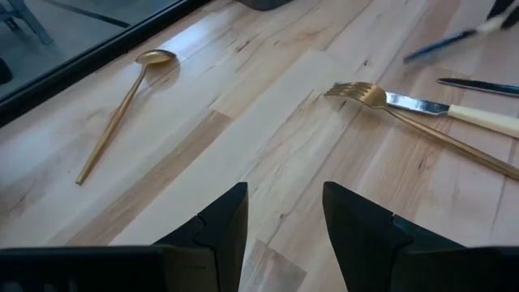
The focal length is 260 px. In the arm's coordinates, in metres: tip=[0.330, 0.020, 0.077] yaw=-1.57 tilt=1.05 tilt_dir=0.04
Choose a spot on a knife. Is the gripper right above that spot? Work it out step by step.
Knife: at (503, 124)
Where the gripper would land: (286, 261)
Offset right in the image ≈ 0.190 m
Offset up in the image ≈ 0.103 m
Image right, in the arm's axes = (cos(yaw), sin(yaw)) = (cos(-1.57), sin(-1.57)) = (0.001, -1.000)
Image up, in the arm's axes = (-sin(yaw), cos(yaw)) = (1.000, 0.001)
Move = offset right · image right + offset up · image up = 0.190 · (0.001, -1.000) + 0.103 · (1.000, 0.001) = (0.103, -0.190) m
Goal = tip + move = (0.330, 0.020) + (0.103, -0.190) = (0.433, -0.170) m
Length of the move = √(0.103² + (-0.190)²) = 0.216 m
Lined up (within 0.02 m)? 0.216 ≥ 0.02, so no
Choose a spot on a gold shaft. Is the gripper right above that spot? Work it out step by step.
Gold shaft: at (480, 156)
Where the gripper would land: (286, 261)
Offset right in the image ≈ 0.159 m
Offset up in the image ≈ 0.074 m
Image right, in the arm's axes = (cos(yaw), sin(yaw)) = (cos(-1.57), sin(-1.57)) = (0.001, -1.000)
Image up, in the arm's axes = (-sin(yaw), cos(yaw)) = (1.000, 0.001)
Move = offset right · image right + offset up · image up = 0.159 · (0.001, -1.000) + 0.074 · (1.000, 0.001) = (0.074, -0.159) m
Goal = tip + move = (0.330, 0.020) + (0.074, -0.159) = (0.404, -0.139) m
Length of the move = √(0.074² + (-0.159)²) = 0.175 m
Lined up (within 0.02 m)? 0.175 ≥ 0.02, so no
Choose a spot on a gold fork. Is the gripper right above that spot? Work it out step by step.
Gold fork: at (362, 92)
Where the gripper would land: (286, 261)
Offset right in the image ≈ 0.080 m
Offset up in the image ≈ 0.145 m
Image right, in the arm's axes = (cos(yaw), sin(yaw)) = (cos(-1.57), sin(-1.57)) = (0.001, -1.000)
Image up, in the arm's axes = (-sin(yaw), cos(yaw)) = (1.000, 0.001)
Move = offset right · image right + offset up · image up = 0.080 · (0.001, -1.000) + 0.145 · (1.000, 0.001) = (0.145, -0.080) m
Goal = tip + move = (0.330, 0.020) + (0.145, -0.080) = (0.475, -0.060) m
Length of the move = √(0.145² + (-0.080)²) = 0.166 m
Lined up (within 0.02 m)? 0.166 ≥ 0.02, so no
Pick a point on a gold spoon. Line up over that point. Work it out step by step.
Gold spoon: at (152, 57)
Where the gripper would land: (286, 261)
Offset right in the image ≈ -0.154 m
Offset up in the image ≈ 0.242 m
Image right, in the arm's axes = (cos(yaw), sin(yaw)) = (cos(-1.57), sin(-1.57)) = (0.001, -1.000)
Image up, in the arm's axes = (-sin(yaw), cos(yaw)) = (1.000, 0.001)
Move = offset right · image right + offset up · image up = -0.154 · (0.001, -1.000) + 0.242 · (1.000, 0.001) = (0.242, 0.154) m
Goal = tip + move = (0.330, 0.020) + (0.242, 0.154) = (0.572, 0.174) m
Length of the move = √(0.242² + 0.154²) = 0.287 m
Lined up already (within 0.02 m)? 0.287 ≥ 0.02, so no
